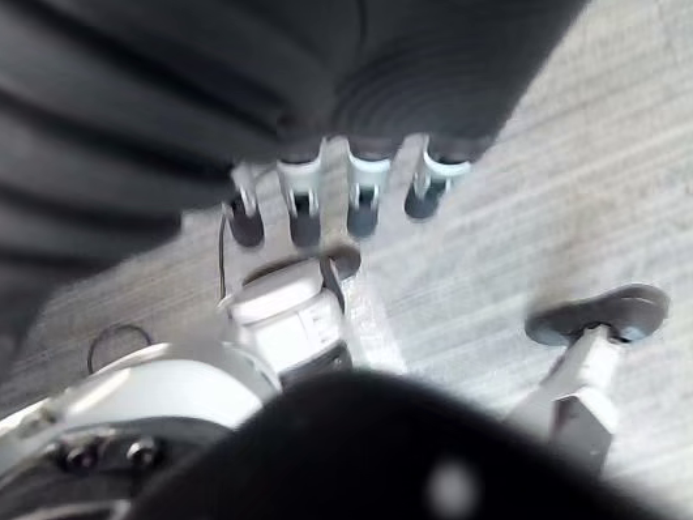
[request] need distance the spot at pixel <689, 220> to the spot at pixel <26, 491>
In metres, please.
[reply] around 0.812 metres
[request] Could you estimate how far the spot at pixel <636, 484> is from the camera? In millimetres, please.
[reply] around 744 millimetres
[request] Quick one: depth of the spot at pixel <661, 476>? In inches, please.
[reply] around 29.2 inches
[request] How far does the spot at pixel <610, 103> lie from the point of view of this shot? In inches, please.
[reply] around 23.5 inches
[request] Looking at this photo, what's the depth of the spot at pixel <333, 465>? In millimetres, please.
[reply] around 79 millimetres
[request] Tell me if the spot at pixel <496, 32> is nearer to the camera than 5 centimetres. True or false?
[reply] false
